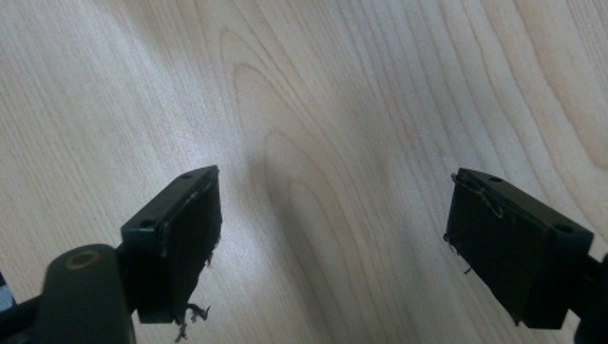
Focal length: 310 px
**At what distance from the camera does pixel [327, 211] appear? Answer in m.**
0.128 meters

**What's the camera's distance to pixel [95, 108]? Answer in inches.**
4.9 inches

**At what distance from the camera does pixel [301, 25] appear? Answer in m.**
0.125 meters

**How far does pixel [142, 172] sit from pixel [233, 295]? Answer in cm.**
6.3 centimeters

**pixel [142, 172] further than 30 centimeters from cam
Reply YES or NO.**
NO

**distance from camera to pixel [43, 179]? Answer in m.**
0.126 meters

